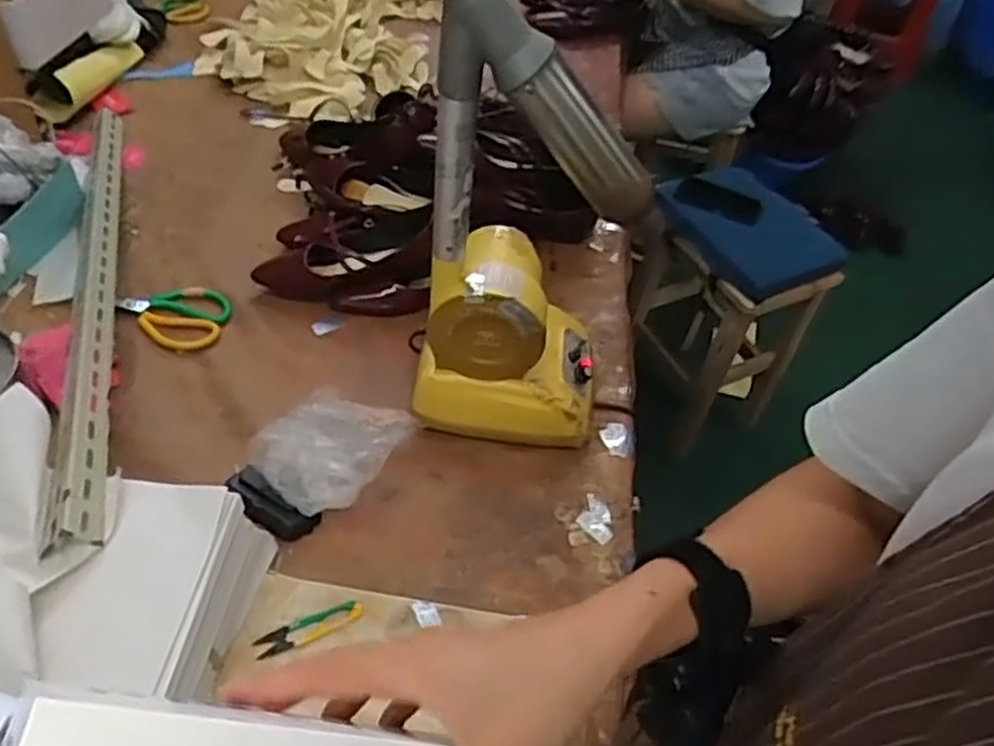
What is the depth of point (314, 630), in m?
0.718
